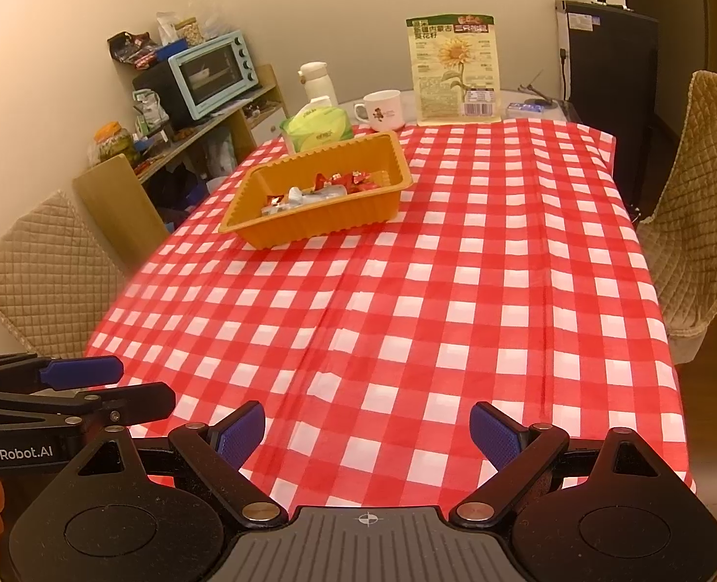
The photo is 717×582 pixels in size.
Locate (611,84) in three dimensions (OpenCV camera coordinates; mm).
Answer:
(751, -645, 772)

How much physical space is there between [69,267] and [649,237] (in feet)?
5.84

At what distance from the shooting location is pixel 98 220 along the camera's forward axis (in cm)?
111.7

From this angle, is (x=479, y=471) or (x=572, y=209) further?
(x=572, y=209)

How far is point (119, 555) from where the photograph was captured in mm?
36

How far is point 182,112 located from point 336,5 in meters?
0.75

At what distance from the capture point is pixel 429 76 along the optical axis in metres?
0.70

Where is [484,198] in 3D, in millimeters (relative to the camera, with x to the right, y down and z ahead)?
(184, -139, 505)

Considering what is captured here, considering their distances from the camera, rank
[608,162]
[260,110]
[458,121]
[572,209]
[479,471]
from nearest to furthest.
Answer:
1. [479,471]
2. [572,209]
3. [608,162]
4. [458,121]
5. [260,110]

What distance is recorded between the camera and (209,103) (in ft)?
4.11

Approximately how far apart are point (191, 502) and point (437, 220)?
0.48 m

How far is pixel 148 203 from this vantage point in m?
0.99

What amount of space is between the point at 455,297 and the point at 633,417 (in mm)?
224

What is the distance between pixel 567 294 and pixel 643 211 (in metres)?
1.08

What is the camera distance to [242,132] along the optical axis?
138.3 cm

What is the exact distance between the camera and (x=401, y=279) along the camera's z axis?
421mm

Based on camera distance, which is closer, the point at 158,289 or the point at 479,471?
the point at 479,471

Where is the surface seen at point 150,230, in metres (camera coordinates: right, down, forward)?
(-0.692, -0.212, 1.070)

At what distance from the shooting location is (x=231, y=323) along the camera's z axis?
1.442ft

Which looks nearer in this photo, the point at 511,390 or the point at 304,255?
the point at 511,390

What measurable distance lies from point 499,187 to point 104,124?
4.757 feet

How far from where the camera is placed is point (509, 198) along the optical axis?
1.612 ft

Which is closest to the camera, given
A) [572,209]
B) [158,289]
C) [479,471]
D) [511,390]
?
[479,471]
